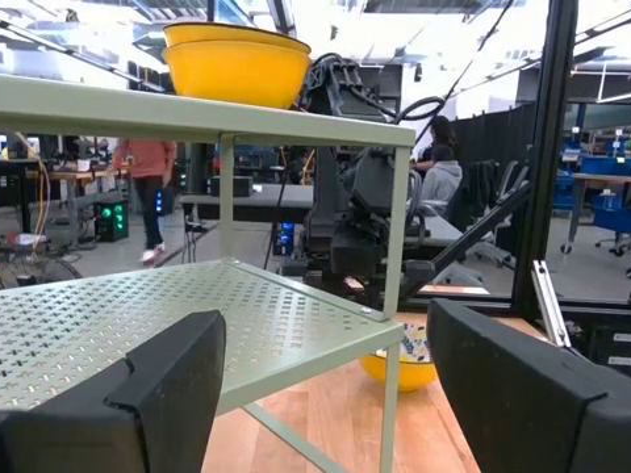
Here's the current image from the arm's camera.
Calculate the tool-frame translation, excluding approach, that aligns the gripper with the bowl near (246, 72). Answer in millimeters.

39 millimeters left, 65 millimeters up

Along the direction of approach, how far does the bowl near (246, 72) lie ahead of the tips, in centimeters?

24.1 centimeters

